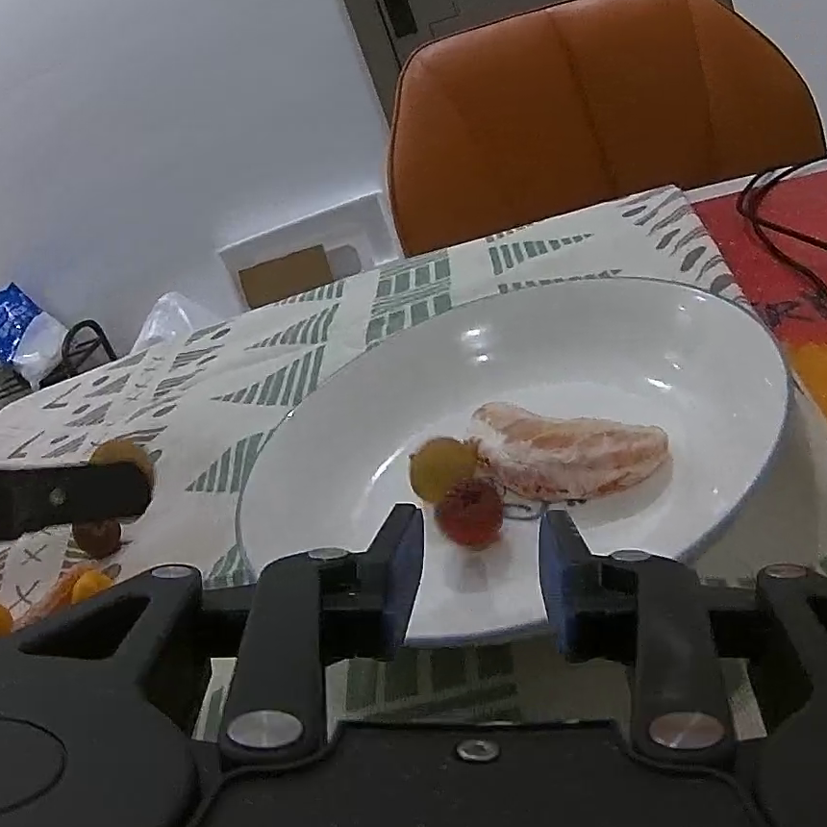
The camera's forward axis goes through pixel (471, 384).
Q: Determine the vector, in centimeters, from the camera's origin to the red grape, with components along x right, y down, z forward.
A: (-0.3, 5.4, 23.7)
